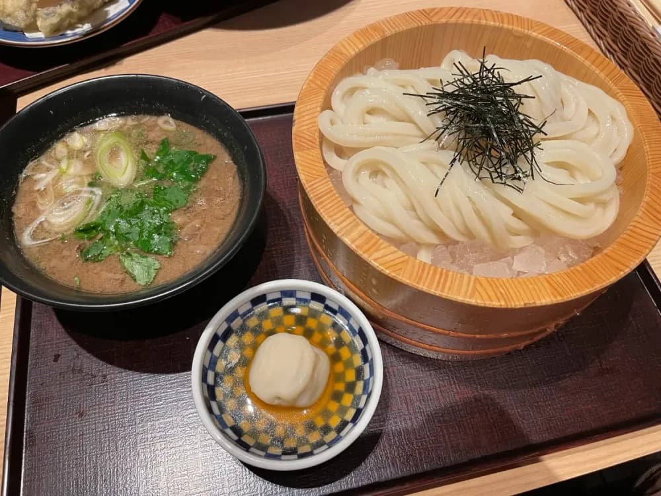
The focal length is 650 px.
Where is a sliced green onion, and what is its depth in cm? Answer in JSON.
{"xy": [73, 209], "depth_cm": 37.9}
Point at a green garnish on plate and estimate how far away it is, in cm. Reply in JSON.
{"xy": [144, 212], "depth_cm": 37.8}
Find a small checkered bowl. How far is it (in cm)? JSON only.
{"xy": [283, 423], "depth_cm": 33.5}
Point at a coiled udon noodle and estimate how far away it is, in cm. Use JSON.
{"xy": [469, 202], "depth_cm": 34.2}
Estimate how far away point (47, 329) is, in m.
0.372
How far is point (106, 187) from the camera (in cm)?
39.1
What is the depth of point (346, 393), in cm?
34.1
